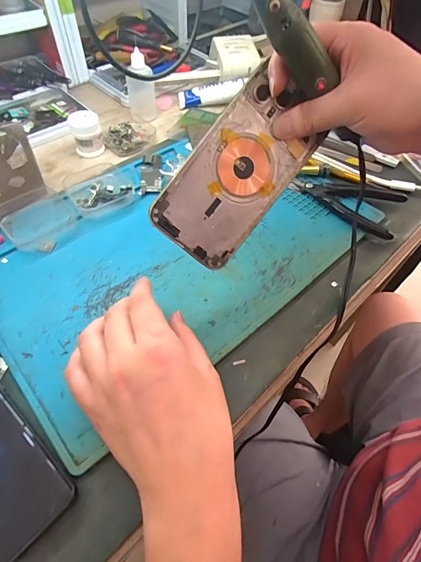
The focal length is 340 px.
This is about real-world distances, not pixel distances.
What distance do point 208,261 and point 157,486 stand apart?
0.17m

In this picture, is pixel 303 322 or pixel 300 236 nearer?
pixel 303 322

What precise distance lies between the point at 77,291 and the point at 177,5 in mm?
526

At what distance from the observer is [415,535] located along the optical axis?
252 mm

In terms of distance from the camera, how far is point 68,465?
22.4 cm

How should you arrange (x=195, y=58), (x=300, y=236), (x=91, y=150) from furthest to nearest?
(x=195, y=58) > (x=91, y=150) > (x=300, y=236)

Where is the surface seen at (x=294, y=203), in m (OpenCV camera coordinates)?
(0.094, -0.087, 0.387)

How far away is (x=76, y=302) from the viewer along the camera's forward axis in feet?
0.98

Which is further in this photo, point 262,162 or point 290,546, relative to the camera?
point 290,546

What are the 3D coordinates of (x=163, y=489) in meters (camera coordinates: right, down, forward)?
(-0.025, 0.113, 0.187)

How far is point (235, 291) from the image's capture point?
0.31 metres

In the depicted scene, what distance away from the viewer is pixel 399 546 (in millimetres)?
257

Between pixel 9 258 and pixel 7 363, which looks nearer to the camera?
pixel 7 363

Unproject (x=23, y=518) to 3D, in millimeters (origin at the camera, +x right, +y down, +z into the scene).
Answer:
(-112, 142, 206)

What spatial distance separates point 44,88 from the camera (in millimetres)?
479

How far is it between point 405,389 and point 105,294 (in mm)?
485

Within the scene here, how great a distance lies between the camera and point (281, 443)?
1.434 feet

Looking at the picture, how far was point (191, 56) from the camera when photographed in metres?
0.58

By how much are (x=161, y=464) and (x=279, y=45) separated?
0.27 meters

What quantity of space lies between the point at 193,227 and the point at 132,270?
8.1 cm

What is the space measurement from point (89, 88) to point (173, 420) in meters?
0.50

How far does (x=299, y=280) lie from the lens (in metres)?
0.32

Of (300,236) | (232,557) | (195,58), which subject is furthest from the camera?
(195,58)
